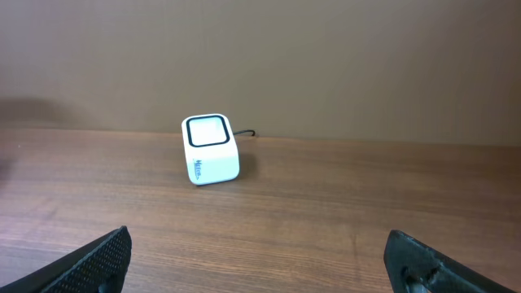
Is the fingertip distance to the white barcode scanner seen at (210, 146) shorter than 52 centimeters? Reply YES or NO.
YES

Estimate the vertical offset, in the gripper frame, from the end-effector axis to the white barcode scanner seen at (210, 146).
down by 11.8 centimeters

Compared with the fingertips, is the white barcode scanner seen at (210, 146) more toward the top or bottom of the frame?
top

